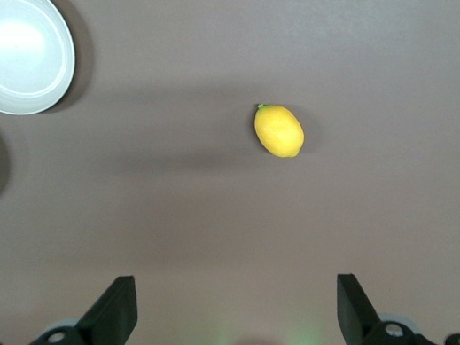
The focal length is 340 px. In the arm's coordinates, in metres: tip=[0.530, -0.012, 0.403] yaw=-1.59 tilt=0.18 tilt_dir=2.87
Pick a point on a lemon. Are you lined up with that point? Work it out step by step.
Lemon: at (279, 130)
Where the gripper would land: (260, 128)
Offset right in the picture: about 0.027 m
Offset up in the picture: about -0.001 m
Picture right, in the arm's axes = (cos(yaw), sin(yaw)) = (cos(-1.59), sin(-1.59)) = (-0.019, -1.000)
Picture up, in the arm's axes = (-sin(yaw), cos(yaw)) = (1.000, -0.019)
Move = offset right * picture right + offset up * picture up = 0.027 * (-0.019, -1.000) + (-0.001) * (1.000, -0.019) = (-0.002, -0.027) m
Goal = tip + move = (0.530, -0.012) + (-0.002, -0.027) = (0.528, -0.039) m
Distance to move = sqrt((-0.002)^2 + (-0.027)^2) = 0.027 m
Lined up (within 0.02 m)? 0.027 >= 0.02, so no
